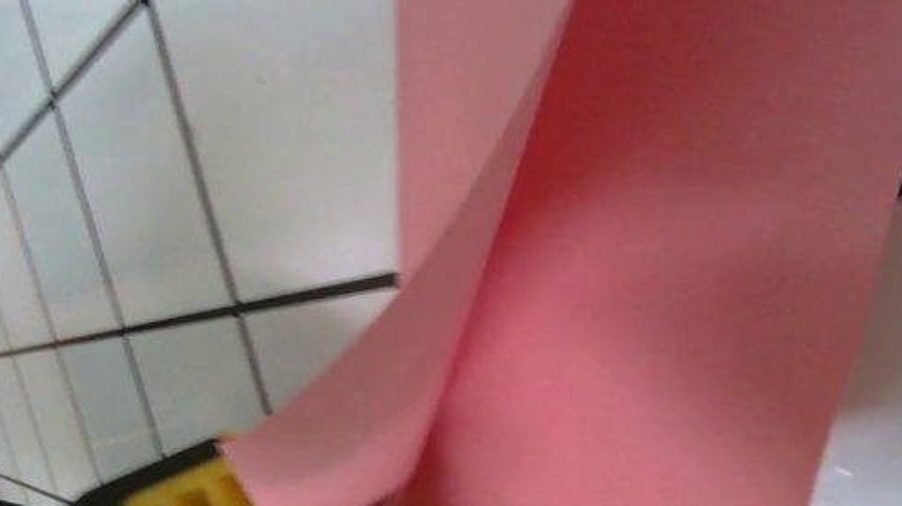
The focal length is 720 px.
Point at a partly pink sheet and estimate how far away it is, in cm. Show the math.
Pixel: (635, 408)
Edges: (401, 164), (867, 298)
Span in the image = sqrt((867 - 401)**2 + (298 - 164)**2) = 485 px
Actual span ~ 8.8 cm
Depth = focal length * actual span / span in the image = 720 * 8.8 / 485 = 13.1 cm
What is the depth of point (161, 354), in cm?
28.2
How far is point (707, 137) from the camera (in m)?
0.107
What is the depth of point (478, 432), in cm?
15.7
